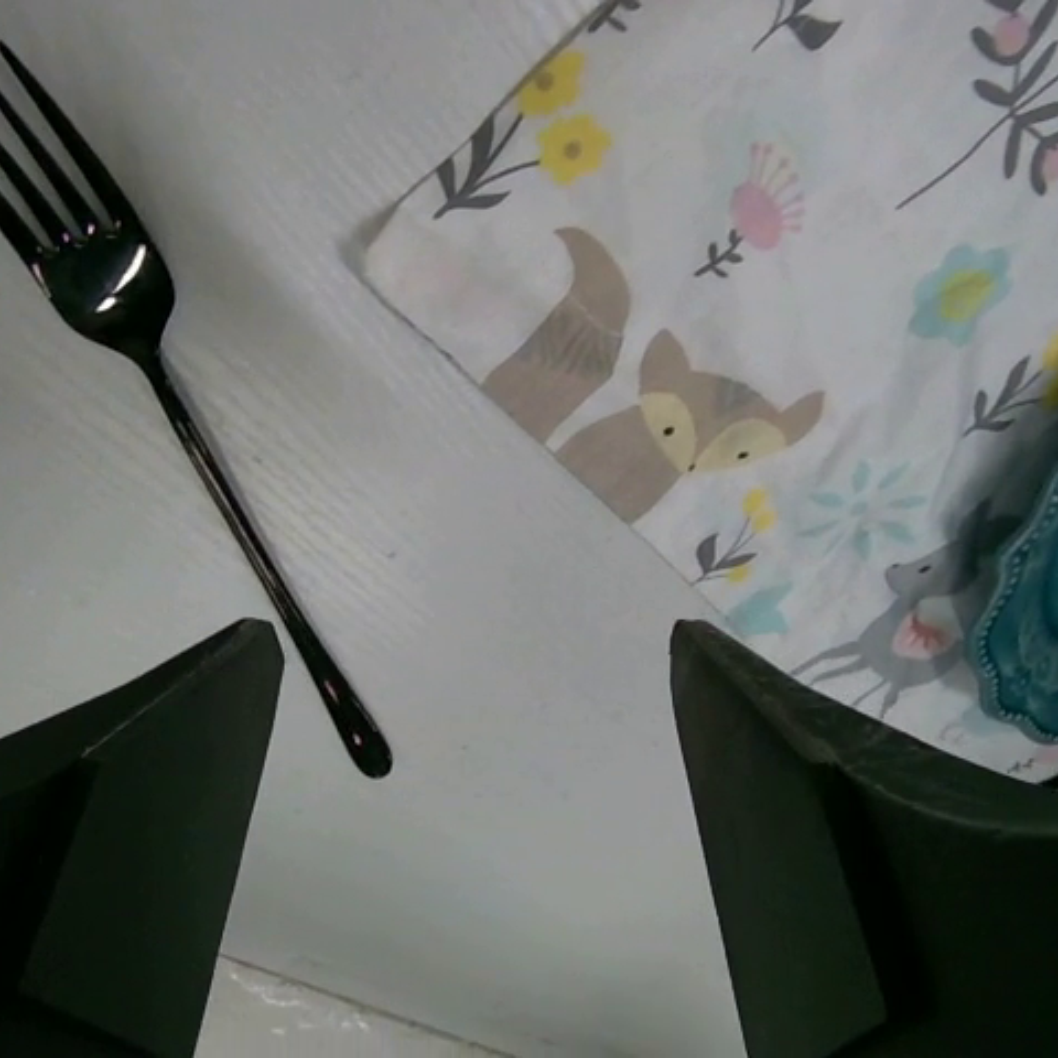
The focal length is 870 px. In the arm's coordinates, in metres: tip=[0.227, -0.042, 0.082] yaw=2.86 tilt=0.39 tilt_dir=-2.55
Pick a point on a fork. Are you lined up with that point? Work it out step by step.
Fork: pixel (144, 353)
Spot straight below the gripper: (398, 443)
Gap right in the image: about -0.051 m
Gap up in the image: about 0.030 m
Image right, in the arm's axes = (cos(yaw), sin(yaw)) = (cos(2.86), sin(2.86)) = (-0.961, 0.278)
Image up, in the arm's axes = (-sin(yaw), cos(yaw)) = (-0.278, -0.961)
Move = gap right * image right + gap up * image up = -0.051 * (-0.961, 0.278) + 0.030 * (-0.278, -0.961) = (0.041, -0.043) m
Goal = tip + move = (0.227, -0.042) + (0.041, -0.043) = (0.268, -0.085) m
Length of the move = sqrt(0.041^2 + (-0.043)^2) = 0.059 m
Lined up (within 0.02 m)? 0.059 >= 0.02, so no
